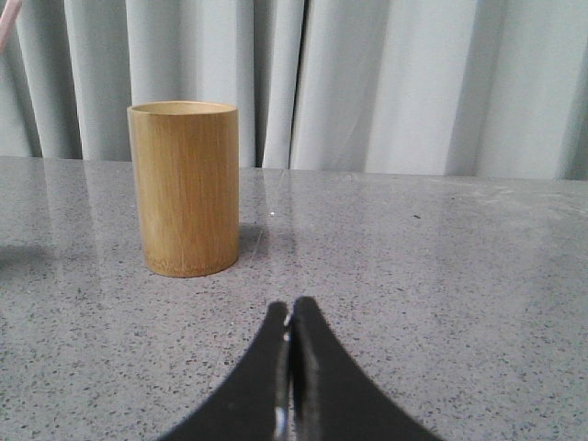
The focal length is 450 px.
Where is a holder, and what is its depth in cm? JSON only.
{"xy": [185, 188], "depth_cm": 33.4}
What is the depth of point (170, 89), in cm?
69.0
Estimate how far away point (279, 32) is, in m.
0.635
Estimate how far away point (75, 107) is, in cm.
73.1
